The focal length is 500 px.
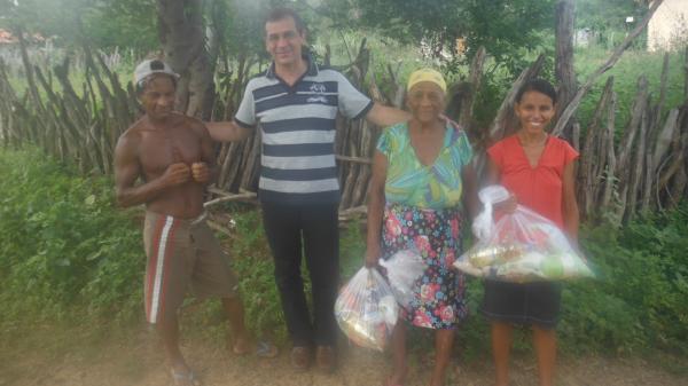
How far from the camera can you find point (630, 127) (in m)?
3.93

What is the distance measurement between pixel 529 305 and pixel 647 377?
1.16 metres

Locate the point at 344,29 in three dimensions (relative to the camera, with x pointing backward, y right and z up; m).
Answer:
(-4.63, 0.01, 1.53)

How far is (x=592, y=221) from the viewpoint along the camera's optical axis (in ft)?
13.1

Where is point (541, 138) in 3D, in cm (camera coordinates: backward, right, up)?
(-236, 94, 26)

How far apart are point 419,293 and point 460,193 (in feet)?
1.82

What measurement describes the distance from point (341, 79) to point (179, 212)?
1.11 meters

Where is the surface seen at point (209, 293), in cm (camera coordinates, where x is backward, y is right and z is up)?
(-291, -79, -59)

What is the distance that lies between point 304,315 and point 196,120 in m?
1.30

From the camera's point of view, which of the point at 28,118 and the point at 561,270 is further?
the point at 28,118

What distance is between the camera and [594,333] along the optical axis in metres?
3.12

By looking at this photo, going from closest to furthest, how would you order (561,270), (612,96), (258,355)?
(561,270) < (258,355) < (612,96)

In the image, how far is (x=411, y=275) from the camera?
8.09ft

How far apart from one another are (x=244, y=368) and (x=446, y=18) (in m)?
3.19

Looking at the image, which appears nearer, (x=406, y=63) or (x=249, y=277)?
(x=249, y=277)

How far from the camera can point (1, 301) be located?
12.4ft

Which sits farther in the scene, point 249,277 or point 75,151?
point 75,151

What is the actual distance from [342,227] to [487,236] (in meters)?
2.01

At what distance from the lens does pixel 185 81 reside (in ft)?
15.4

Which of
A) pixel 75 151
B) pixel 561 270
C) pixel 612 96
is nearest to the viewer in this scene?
pixel 561 270

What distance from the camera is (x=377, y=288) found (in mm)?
2500

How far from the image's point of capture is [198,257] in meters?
2.79

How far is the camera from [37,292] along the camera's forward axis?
3.76m
